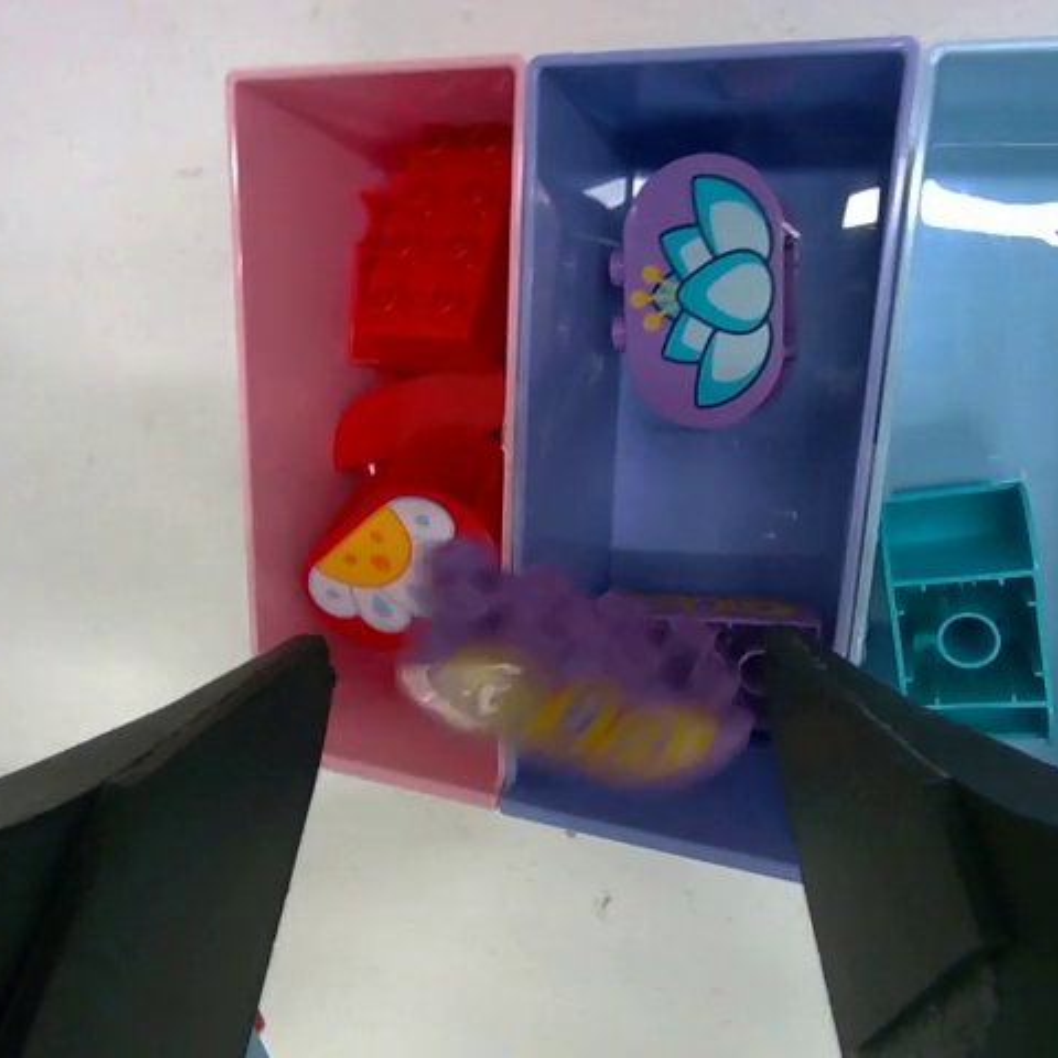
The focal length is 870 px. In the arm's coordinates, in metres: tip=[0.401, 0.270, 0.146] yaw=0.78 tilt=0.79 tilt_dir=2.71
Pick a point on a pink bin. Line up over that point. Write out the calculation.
Pink bin: at (316, 133)
Where the gripper would land: (689, 547)
Gap right in the image ≈ -0.086 m
Gap up in the image ≈ 0.111 m
Image right, in the arm's axes = (cos(yaw), sin(yaw)) = (cos(0.78), sin(0.78)) = (0.711, 0.703)
Image up, in the arm's axes = (-sin(yaw), cos(yaw)) = (-0.703, 0.711)
Move = gap right × image right + gap up × image up = -0.086 × (0.711, 0.703) + 0.111 × (-0.703, 0.711) = (-0.139, 0.018) m
Target = tip + move = (0.401, 0.270) + (-0.139, 0.018) = (0.262, 0.288) m
Distance to move = √((-0.139)² + 0.018²) = 0.140 m
Lined up already (within 0.02 m)? 0.140 ≥ 0.02, so no
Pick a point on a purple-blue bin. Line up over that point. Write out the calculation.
Purple-blue bin: at (633, 501)
Where the gripper would land: (689, 547)
Gap right in the image ≈ -0.016 m
Gap up in the image ≈ 0.013 m
Image right, in the arm's axes = (cos(yaw), sin(yaw)) = (cos(0.78), sin(0.78)) = (0.711, 0.703)
Image up, in the arm's axes = (-sin(yaw), cos(yaw)) = (-0.703, 0.711)
Move = gap right × image right + gap up × image up = -0.016 × (0.711, 0.703) + 0.013 × (-0.703, 0.711) = (-0.021, -0.002) m
Target = tip + move = (0.401, 0.270) + (-0.021, -0.002) = (0.380, 0.268) m
Distance to move = √((-0.021)² + (-0.002)²) = 0.021 m
Lined up already (within 0.02 m)? 0.021 ≥ 0.02, so no
